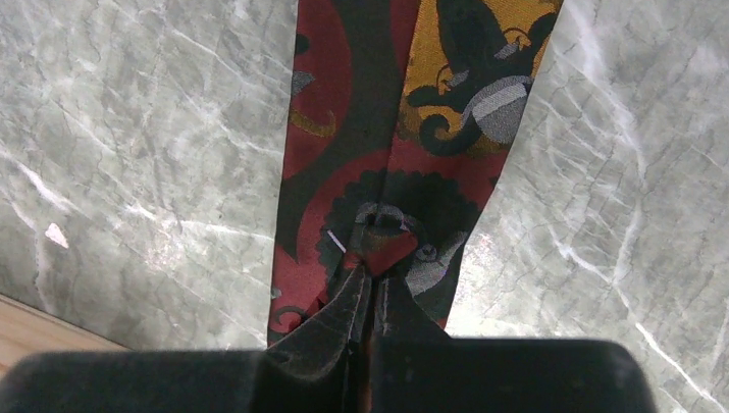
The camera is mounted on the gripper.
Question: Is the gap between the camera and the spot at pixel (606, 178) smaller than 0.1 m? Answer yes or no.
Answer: no

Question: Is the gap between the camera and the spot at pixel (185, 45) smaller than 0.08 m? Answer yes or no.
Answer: no

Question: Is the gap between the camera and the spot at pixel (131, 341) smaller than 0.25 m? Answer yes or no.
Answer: yes

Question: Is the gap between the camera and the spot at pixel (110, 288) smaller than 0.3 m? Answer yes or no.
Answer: yes

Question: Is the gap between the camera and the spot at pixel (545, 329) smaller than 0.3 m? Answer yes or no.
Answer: yes

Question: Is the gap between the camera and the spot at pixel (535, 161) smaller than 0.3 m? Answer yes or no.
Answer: yes

